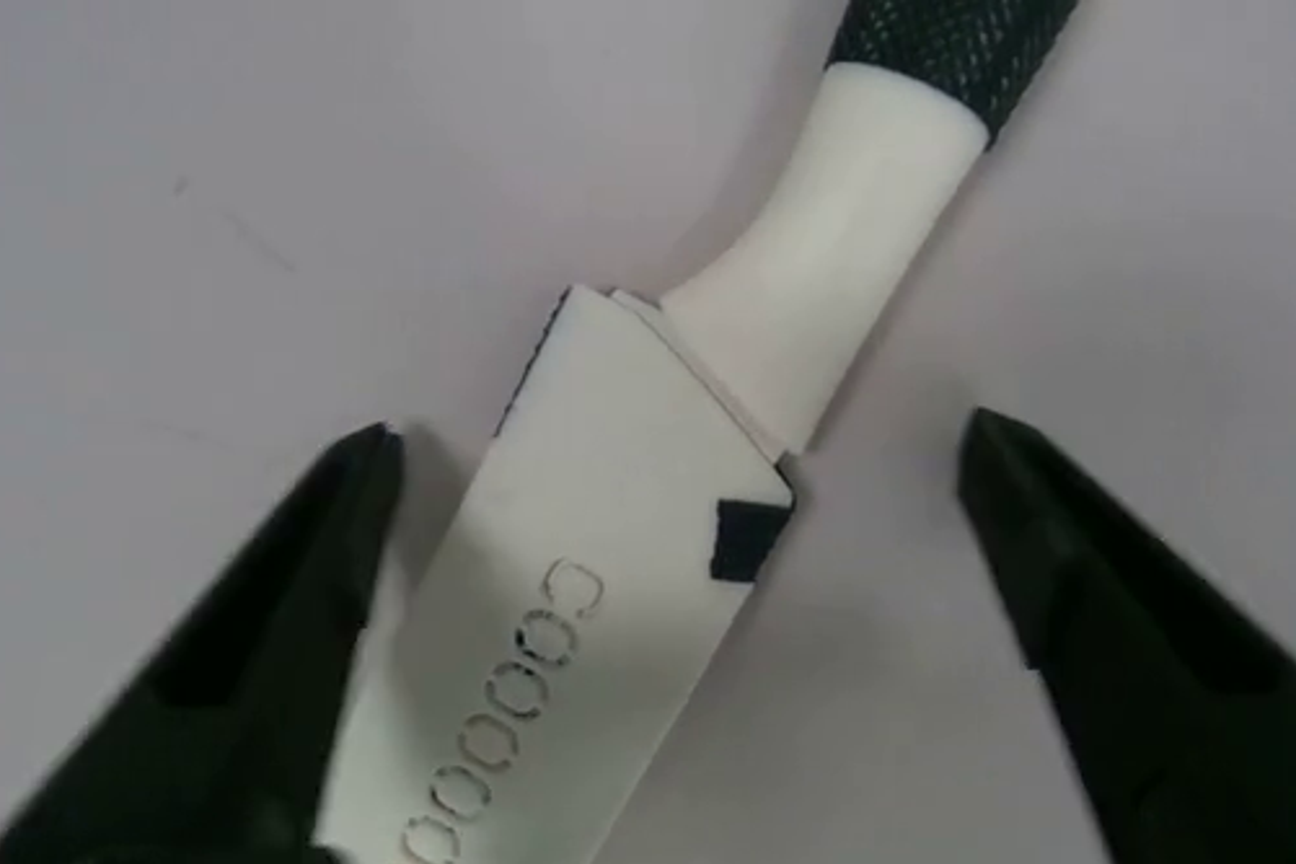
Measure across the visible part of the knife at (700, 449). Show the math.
True size ≈ 4.1 cm
Edges: (534, 357), (792, 500)
Size in pixels = √((792 - 534)² + (500 - 357)²) = 295 px
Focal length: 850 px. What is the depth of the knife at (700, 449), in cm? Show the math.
Distance = focal length × true size / size in pixels = 850 × 4.1 / 295 = 11.8 cm
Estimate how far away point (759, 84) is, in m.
0.122
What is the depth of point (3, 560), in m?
0.140
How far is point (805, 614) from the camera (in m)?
0.135
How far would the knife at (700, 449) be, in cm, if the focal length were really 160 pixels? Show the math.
Distance = focal length × true size / size in pixels = 160 × 4.1 / 295 = 2.2 cm
